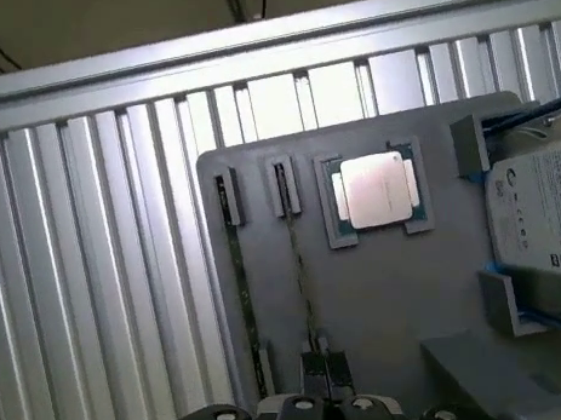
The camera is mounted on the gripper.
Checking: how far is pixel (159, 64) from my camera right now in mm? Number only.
311
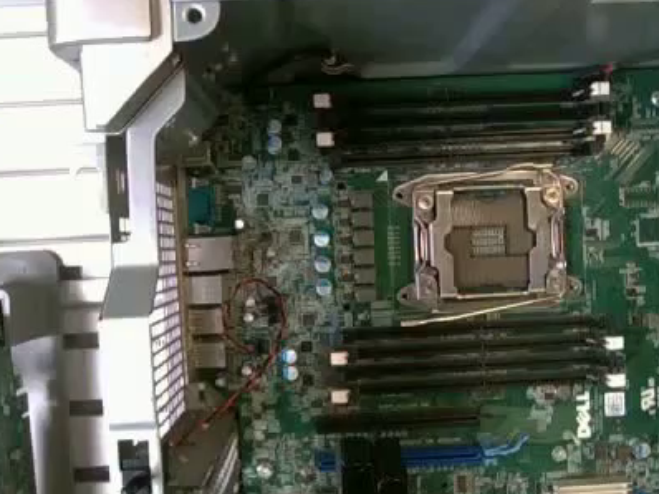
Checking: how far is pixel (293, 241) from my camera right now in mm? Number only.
357
